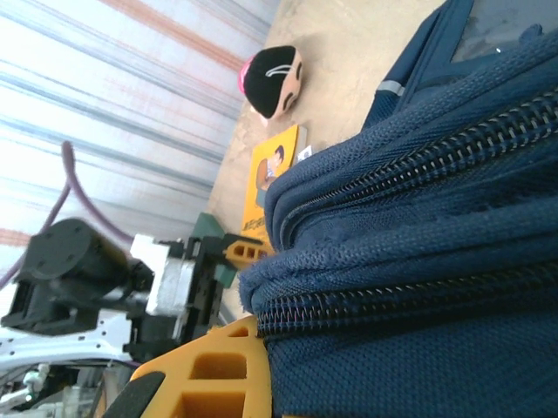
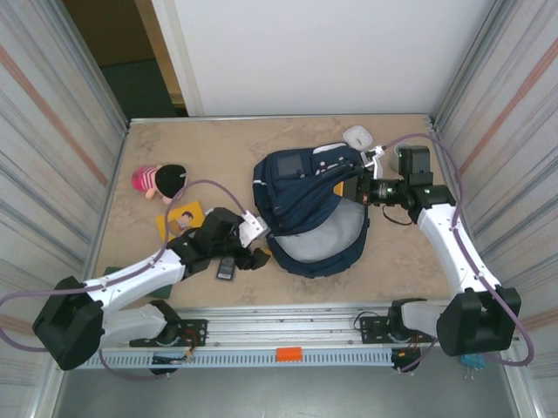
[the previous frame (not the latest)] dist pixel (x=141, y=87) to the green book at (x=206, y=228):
32.6 cm
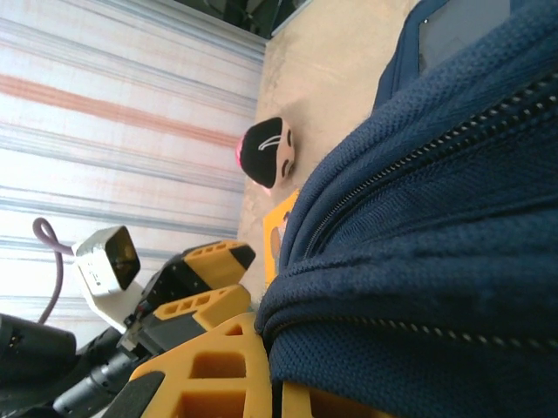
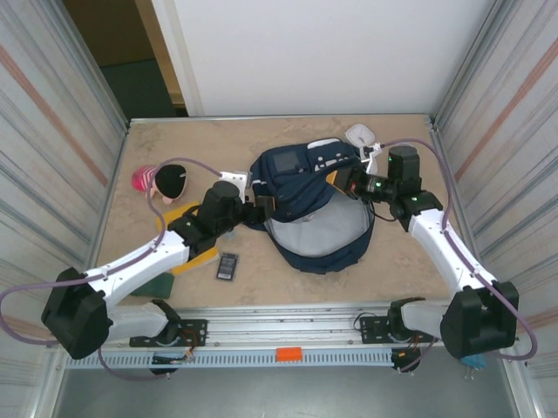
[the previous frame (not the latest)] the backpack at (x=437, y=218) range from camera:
6.1 cm
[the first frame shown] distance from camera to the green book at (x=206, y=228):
71.3 cm
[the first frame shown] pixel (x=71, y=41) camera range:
63.7 cm
